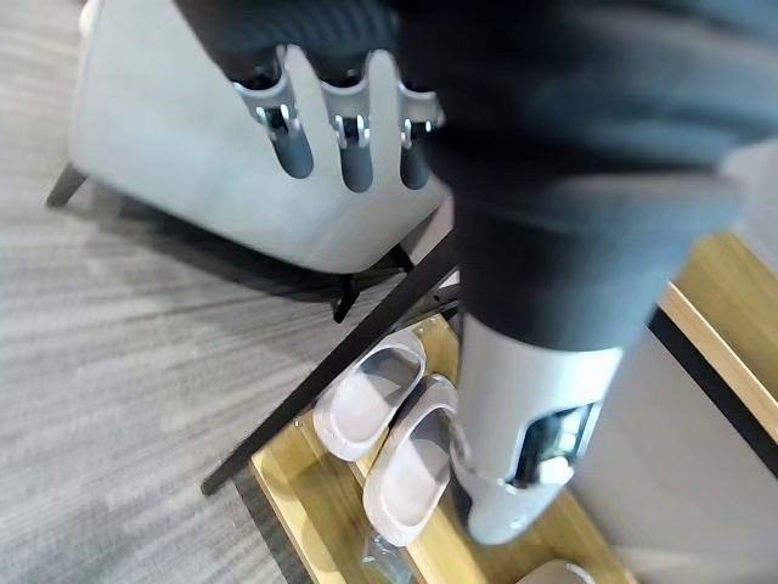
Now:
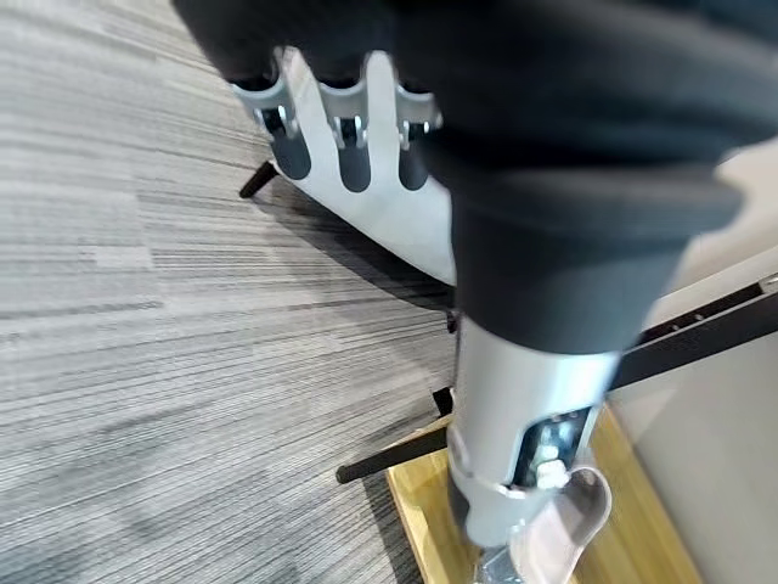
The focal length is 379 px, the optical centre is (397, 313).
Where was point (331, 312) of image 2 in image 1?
[183, 318]
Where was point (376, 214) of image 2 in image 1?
[207, 204]
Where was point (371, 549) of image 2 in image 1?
[252, 556]
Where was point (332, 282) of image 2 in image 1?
[182, 288]
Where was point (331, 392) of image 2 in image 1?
[189, 402]
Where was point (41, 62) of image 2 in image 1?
out of view
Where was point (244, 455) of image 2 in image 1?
[72, 485]
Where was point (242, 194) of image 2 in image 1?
[48, 204]
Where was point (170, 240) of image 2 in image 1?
out of view
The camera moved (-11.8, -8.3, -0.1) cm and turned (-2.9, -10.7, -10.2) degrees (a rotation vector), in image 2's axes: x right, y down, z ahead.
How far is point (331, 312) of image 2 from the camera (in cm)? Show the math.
Match in image 1: (183, 318)
Lens distortion: small
Without the rotation = (183, 318) rotated by (2.9, 10.7, 10.2) degrees = (271, 270)
Disparity in x = 271 - 331 = -60 px
Pixels from centre = 271 - 397 = -126 px
Depth = (focal length * move right - pixels from centre * move ahead) / disparity = (379 * (-11.8) - (-126) * (-0.1)) / (-60) = (-4472.2 - 12.6) / (-60) = -4484.8 / (-60) = 74.7 cm
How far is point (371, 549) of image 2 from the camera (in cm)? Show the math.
Match in image 1: (252, 556)
Lens distortion: small
Without the rotation = (252, 556) rotated by (2.9, 10.7, 10.2) degrees = (296, 496)
Disparity in x = 296 - 371 = -75 px
Pixels from centre = 296 - 397 = -101 px
Depth = (focal length * move right - pixels from centre * move ahead) / disparity = (379 * (-11.8) - (-101) * (-0.1)) / (-75) = (-4472.2 - 10.1) / (-75) = -4482.3 / (-75) = 59.8 cm
